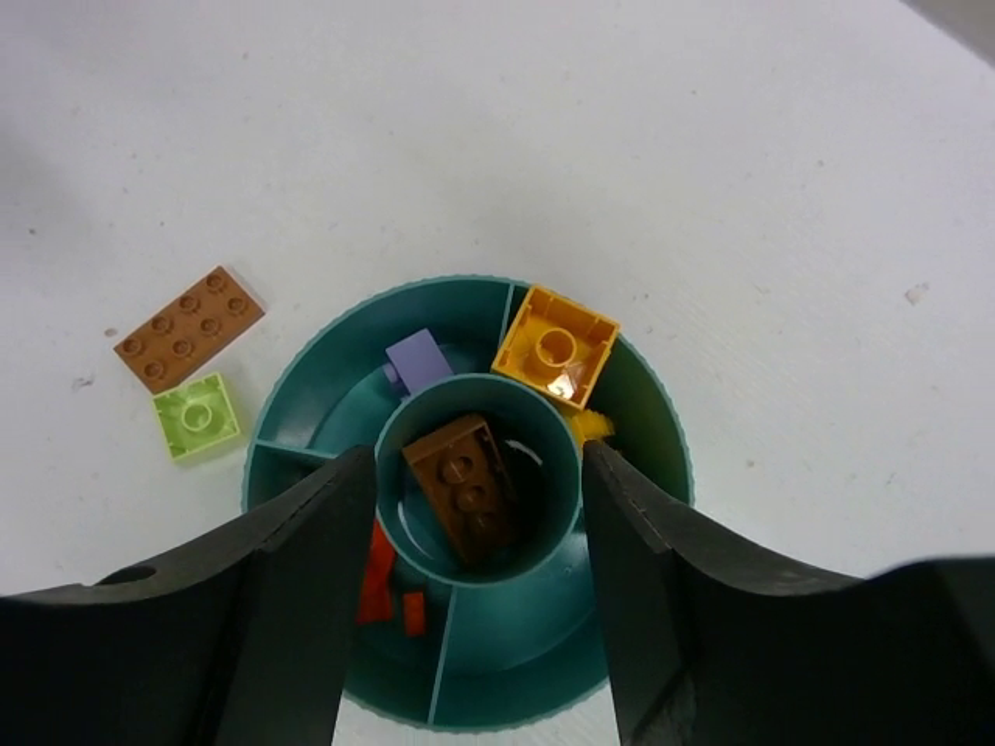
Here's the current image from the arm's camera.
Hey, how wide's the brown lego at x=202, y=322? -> 34 mm
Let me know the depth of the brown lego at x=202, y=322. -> 294 mm
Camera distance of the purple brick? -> 244 mm
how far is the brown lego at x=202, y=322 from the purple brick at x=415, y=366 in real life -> 123 mm
